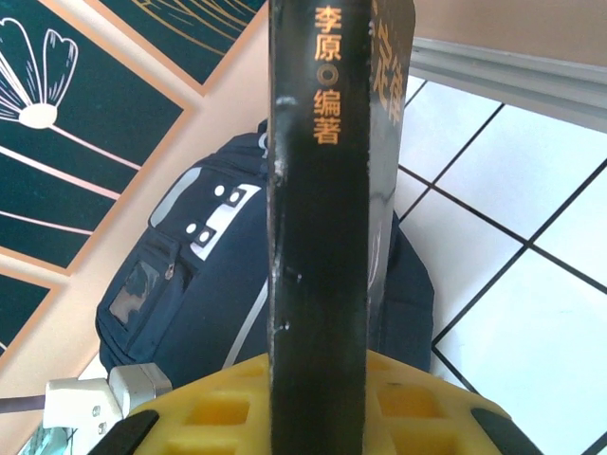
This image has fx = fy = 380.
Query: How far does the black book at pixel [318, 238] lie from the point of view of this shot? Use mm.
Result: 52 millimetres
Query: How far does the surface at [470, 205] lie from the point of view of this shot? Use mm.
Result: 304 millimetres
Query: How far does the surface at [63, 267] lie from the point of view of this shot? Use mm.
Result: 571 millimetres
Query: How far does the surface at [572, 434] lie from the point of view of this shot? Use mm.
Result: 204 millimetres
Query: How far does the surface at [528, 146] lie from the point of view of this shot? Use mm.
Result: 293 millimetres
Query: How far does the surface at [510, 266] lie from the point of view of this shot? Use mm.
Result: 263 millimetres
